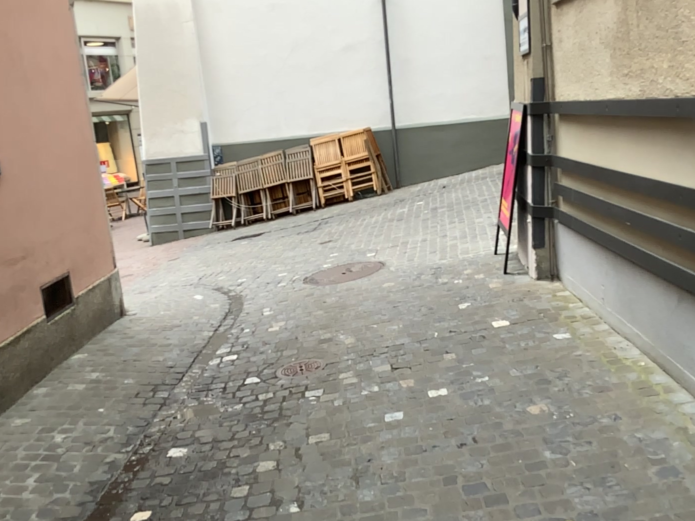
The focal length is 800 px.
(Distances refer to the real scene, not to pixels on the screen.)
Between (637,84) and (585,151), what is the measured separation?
3.01 ft

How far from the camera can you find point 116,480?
142 inches

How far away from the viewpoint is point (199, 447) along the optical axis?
388 cm

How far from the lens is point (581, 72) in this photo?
454 centimetres

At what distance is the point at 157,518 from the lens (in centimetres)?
322

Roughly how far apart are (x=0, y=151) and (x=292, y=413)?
2.31 m

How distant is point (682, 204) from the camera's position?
3.35 meters

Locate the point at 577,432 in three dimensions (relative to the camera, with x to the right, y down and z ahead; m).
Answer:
(0.95, 0.71, 3.30)

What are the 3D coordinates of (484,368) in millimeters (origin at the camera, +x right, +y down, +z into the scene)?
(721, 570, 4201)

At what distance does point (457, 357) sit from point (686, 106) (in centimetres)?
189

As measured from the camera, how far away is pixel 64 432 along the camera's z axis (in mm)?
4181

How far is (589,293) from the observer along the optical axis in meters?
4.86

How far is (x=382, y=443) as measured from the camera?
3565mm

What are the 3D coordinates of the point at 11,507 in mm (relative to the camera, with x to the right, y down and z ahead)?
(-1408, 1036, 3400)

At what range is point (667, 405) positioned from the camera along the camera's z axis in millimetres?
3383
